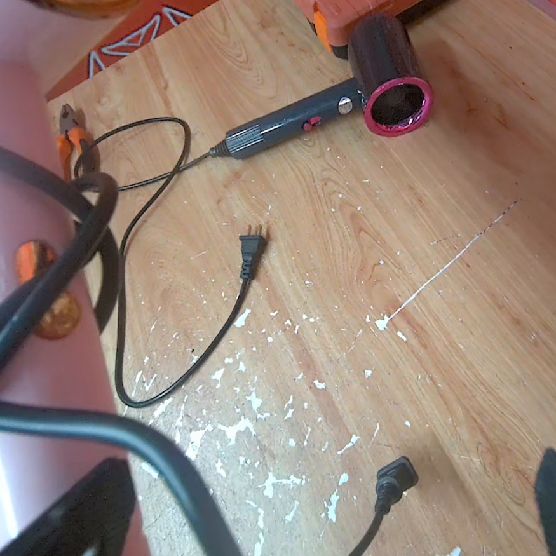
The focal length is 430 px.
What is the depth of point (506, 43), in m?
0.512
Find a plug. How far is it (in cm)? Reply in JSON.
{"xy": [396, 476], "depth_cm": 32.7}
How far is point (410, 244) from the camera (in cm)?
42.4
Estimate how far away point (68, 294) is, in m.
0.106
